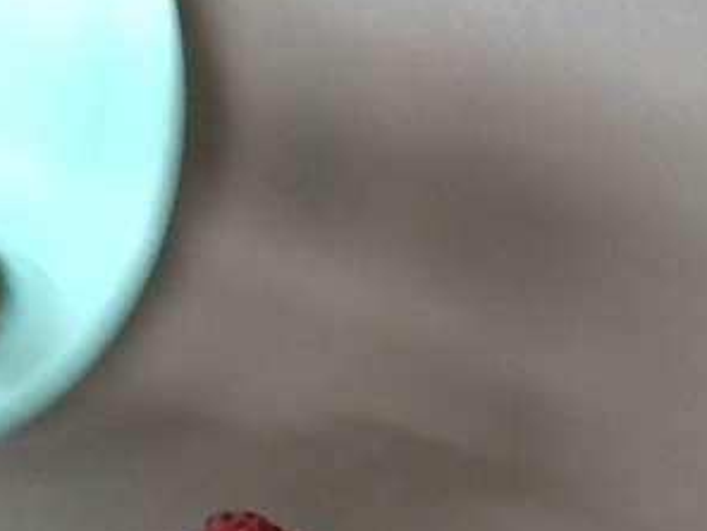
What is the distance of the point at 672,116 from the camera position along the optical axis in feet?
0.668

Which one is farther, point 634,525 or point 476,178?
point 634,525

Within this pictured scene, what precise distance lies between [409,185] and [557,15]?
0.050 metres

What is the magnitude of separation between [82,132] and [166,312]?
0.049 m

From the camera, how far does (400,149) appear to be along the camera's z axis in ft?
0.697

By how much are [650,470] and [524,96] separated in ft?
0.318

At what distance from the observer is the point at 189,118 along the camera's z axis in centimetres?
21.6

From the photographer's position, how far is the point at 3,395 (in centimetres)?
21.4

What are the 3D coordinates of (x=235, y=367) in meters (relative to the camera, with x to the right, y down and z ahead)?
(-0.030, 0.025, 0.233)

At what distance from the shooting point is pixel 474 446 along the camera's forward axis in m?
0.232

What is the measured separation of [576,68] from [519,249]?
43 mm

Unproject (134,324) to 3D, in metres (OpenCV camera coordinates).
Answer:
(-0.055, 0.015, 0.232)

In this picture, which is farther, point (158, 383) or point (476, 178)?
point (158, 383)

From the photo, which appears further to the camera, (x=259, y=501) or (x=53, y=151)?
(x=259, y=501)

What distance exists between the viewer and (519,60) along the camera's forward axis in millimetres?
204

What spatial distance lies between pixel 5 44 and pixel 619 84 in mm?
139

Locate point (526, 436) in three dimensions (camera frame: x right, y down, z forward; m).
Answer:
(0.043, 0.042, 0.229)

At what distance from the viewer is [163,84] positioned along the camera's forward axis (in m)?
0.188

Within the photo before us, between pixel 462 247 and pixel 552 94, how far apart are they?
4.0 cm

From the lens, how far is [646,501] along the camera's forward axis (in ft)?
0.757

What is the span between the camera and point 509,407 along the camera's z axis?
0.228 meters
